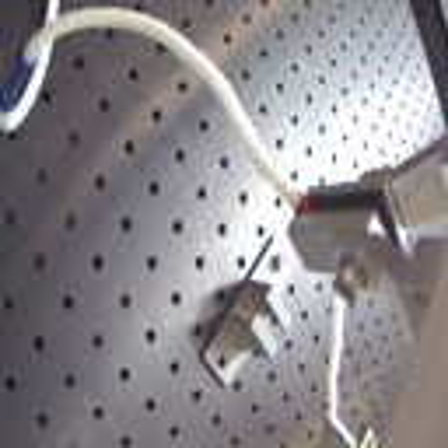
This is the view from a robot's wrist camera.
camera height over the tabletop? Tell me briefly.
The lens's height over the tabletop is 21.0 cm.

